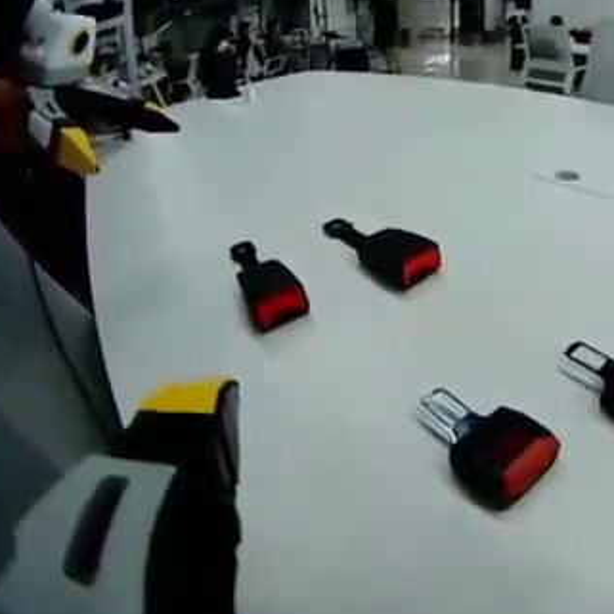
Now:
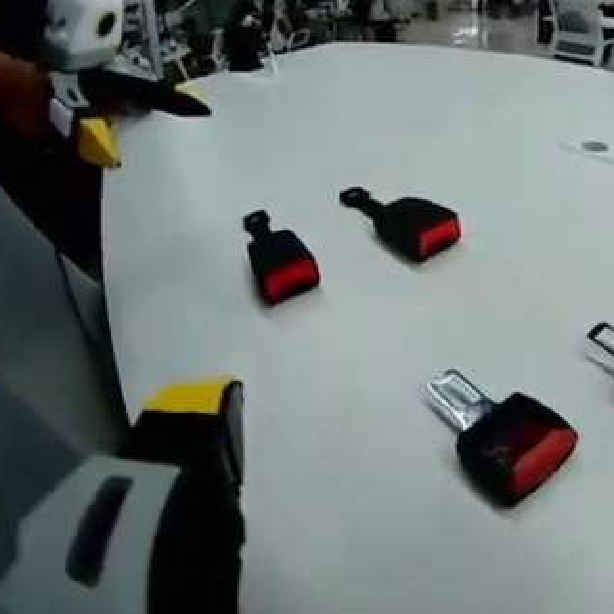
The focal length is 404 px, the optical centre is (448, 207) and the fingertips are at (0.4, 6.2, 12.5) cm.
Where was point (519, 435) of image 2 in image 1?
[506, 445]
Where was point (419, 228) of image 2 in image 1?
[403, 258]
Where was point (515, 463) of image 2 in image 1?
[505, 470]
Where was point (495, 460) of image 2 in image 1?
[486, 468]
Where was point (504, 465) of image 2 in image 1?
[494, 472]
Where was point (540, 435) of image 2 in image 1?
[526, 444]
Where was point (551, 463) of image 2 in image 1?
[538, 470]
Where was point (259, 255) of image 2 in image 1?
[249, 284]
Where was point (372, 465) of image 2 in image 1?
[368, 478]
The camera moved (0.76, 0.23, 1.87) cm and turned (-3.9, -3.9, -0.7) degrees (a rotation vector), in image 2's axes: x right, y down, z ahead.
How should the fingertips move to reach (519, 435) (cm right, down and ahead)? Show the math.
Same point in image 1: (506, 445)
Lens distortion: too large to triangulate
Depth ≈ 17.0 cm
Right of the camera ≈ 3.4 cm
Down from the camera ≈ 10.9 cm
From the fingertips = (right, down, depth) − fingertips = (3.4, 10.9, 17.0) − (0.4, 6.2, 12.5) = (3.0, 4.7, 4.5) cm
Would closing now pinch that exact spot? no
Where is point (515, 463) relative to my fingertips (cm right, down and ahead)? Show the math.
Same point in image 1: (505, 470)
Lens distortion: too large to triangulate
Depth ≈ 15.6 cm
Right of the camera ≈ 3.1 cm
Down from the camera ≈ 11.7 cm
From the fingertips = (right, down, depth) − fingertips = (3.1, 11.7, 15.6) − (0.4, 6.2, 12.5) = (2.7, 5.5, 3.1) cm
Would closing now pinch that exact spot? no
